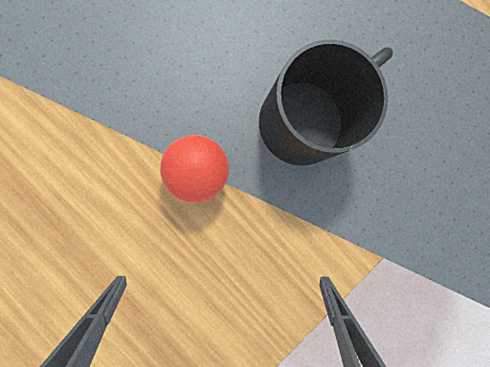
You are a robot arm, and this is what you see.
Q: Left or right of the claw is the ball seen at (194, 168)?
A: Left
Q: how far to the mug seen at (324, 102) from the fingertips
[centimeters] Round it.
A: 23cm
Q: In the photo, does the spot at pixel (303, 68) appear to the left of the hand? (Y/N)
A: N
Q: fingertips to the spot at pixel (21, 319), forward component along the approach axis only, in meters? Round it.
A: 0.10m
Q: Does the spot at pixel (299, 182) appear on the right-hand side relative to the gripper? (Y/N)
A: Y
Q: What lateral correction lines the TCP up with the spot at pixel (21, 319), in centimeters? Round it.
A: Left 18cm
